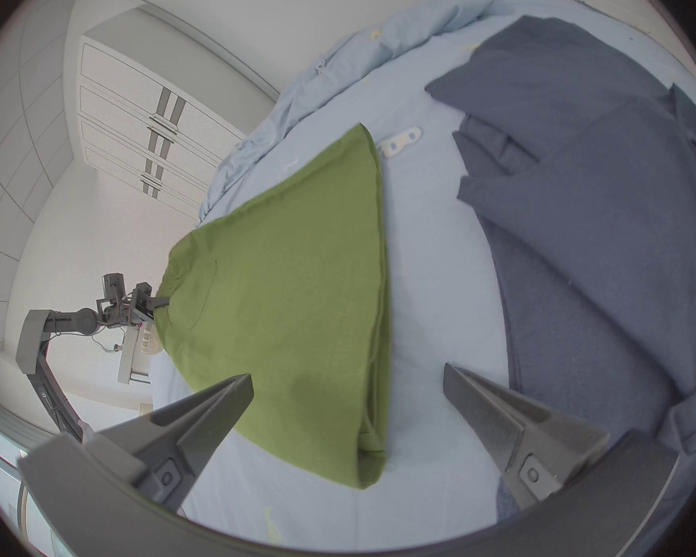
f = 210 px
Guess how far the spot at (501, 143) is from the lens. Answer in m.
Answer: Roughly 0.095 meters.
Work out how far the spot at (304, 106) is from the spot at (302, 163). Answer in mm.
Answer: Roughly 274 millimeters.
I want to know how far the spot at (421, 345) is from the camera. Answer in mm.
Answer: Roughly 96 millimeters.
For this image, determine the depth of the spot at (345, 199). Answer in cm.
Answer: Roughly 16.5 centimeters.
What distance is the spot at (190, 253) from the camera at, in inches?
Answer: Roughly 13.8 inches.
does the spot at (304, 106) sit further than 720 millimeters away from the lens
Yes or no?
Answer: No.
